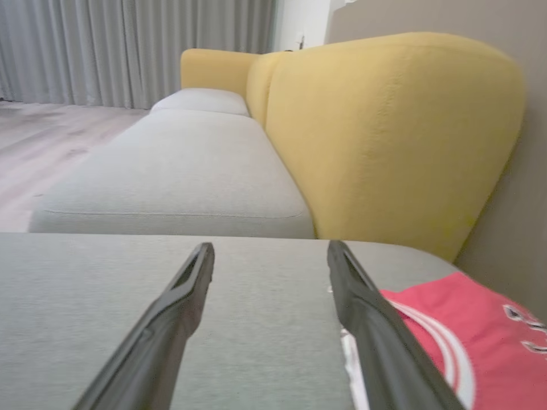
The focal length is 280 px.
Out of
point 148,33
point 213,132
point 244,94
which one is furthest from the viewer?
point 148,33

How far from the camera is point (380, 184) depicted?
19.51 inches

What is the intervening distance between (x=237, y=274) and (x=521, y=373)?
25.2 cm

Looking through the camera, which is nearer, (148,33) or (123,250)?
(123,250)

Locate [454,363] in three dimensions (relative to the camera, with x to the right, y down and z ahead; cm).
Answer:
(12.0, 10.4, 17.6)

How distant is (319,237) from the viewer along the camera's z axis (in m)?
0.607

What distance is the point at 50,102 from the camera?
122.78 inches

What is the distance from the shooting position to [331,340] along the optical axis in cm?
24.6

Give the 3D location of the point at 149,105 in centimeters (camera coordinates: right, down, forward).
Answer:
(-145.9, -116.1, 333.7)

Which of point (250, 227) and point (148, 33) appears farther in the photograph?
point (148, 33)

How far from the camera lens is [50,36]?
2.888 metres

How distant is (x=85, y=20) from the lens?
289.7cm

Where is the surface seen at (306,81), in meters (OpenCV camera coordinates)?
(0.092, -0.342, 0.807)

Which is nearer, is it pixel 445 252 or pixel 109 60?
pixel 445 252

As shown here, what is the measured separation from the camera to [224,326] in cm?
24.2

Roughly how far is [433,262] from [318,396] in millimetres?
320

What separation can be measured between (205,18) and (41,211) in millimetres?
3310

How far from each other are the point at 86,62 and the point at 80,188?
335.9cm

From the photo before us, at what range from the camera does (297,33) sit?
2.210 meters

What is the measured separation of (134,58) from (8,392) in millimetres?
3675

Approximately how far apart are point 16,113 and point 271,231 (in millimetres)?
3237

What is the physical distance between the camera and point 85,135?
2.104 metres

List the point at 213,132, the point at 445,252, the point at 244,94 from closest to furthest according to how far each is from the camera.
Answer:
the point at 445,252, the point at 213,132, the point at 244,94
